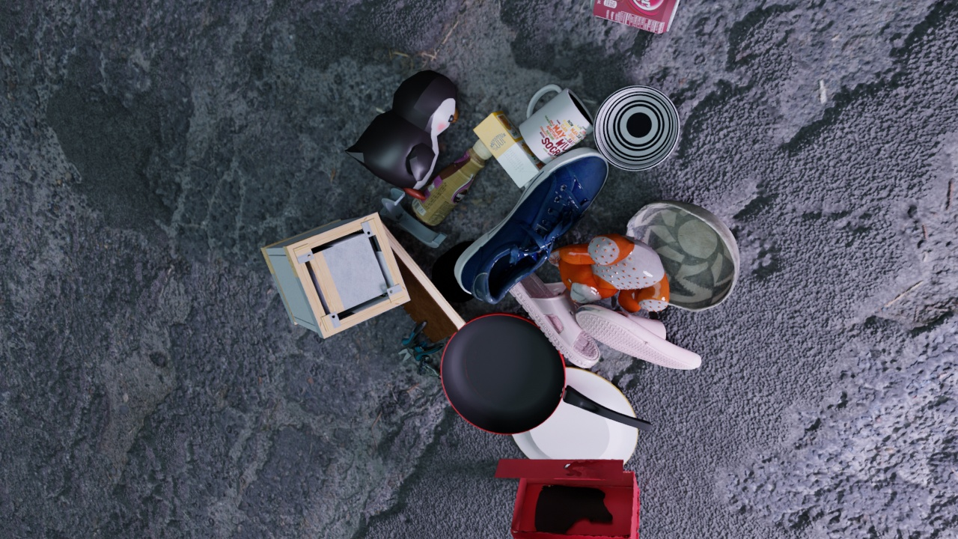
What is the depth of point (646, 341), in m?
1.032
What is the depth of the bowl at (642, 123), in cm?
100.5
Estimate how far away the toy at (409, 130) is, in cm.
107.3
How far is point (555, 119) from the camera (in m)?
1.004
